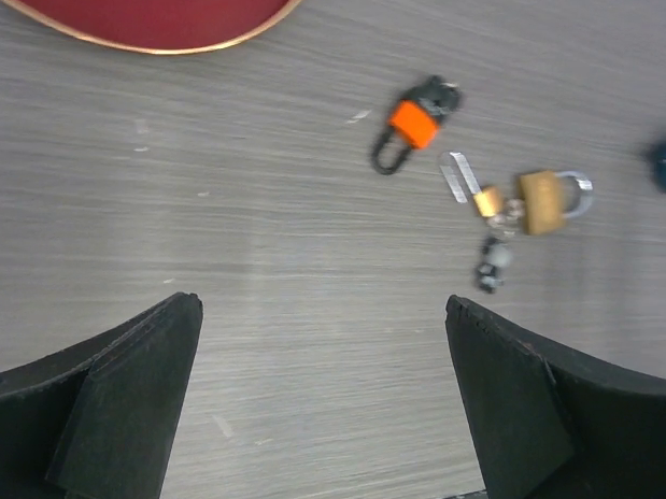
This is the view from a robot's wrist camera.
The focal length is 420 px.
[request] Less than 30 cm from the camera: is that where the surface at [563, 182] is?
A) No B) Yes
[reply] A
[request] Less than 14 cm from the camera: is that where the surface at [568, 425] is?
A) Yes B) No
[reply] A
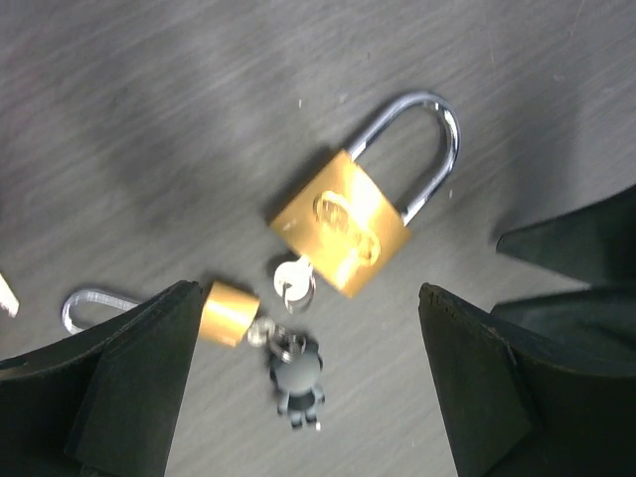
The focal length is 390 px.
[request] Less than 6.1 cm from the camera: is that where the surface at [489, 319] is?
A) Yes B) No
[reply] B
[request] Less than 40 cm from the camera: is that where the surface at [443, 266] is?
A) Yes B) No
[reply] A
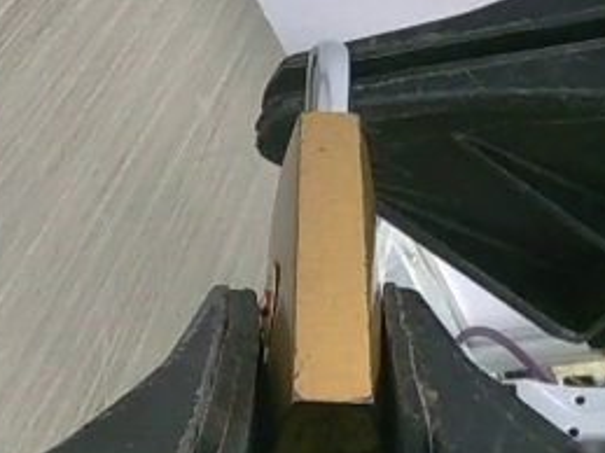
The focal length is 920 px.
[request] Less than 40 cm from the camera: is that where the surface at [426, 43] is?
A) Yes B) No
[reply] A
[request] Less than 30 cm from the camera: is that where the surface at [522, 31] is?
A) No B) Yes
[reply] B
